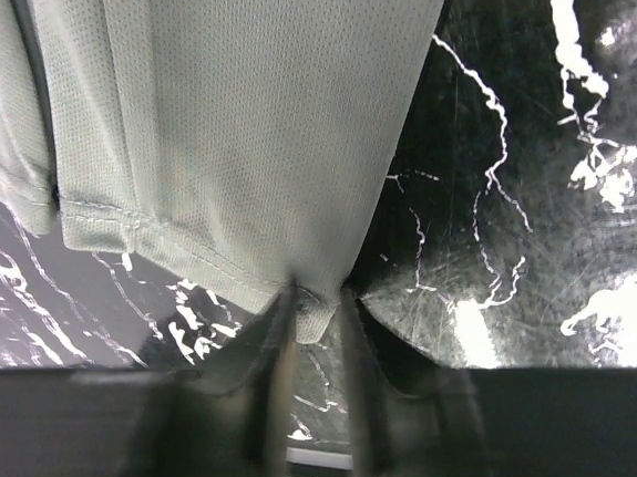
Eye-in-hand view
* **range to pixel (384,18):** 9.6 cm
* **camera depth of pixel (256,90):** 11.5 cm
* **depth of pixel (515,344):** 13.6 cm
